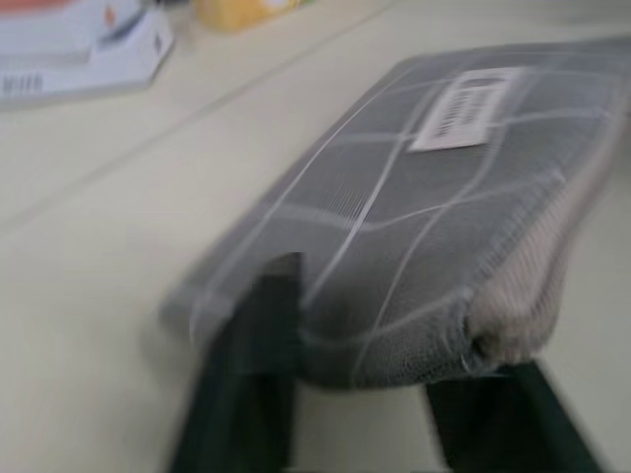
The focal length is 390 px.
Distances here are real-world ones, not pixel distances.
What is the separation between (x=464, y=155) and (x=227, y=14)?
319 millimetres

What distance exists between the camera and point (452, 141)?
0.123 meters

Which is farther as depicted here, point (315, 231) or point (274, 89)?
point (274, 89)

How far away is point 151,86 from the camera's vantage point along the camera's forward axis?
0.288 metres

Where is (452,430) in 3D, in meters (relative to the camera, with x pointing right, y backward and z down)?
(0.022, -0.063, 0.032)

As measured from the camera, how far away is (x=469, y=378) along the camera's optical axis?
60 mm

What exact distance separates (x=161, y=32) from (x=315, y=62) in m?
0.141

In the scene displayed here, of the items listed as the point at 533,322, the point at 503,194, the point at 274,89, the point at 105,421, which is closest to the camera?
the point at 533,322

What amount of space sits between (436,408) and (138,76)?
0.307 meters

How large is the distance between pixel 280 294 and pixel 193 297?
53mm

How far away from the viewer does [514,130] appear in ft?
0.376

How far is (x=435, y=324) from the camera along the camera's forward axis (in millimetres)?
63

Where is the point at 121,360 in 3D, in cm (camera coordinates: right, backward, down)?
(-6.3, -12.5, 4.0)

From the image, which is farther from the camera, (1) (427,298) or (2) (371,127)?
(2) (371,127)

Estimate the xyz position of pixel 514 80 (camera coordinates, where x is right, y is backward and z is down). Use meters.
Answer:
(0.073, -0.141, -0.058)

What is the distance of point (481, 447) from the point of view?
6.1 centimetres

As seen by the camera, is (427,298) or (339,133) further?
(339,133)

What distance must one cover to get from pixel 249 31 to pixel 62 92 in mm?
168

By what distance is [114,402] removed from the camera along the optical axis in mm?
116

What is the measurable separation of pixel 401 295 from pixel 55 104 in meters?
0.312

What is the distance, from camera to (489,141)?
0.115m

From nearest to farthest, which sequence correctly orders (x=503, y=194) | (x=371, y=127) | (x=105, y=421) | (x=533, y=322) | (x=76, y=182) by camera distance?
(x=533, y=322)
(x=503, y=194)
(x=105, y=421)
(x=371, y=127)
(x=76, y=182)

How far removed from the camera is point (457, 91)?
0.485 feet
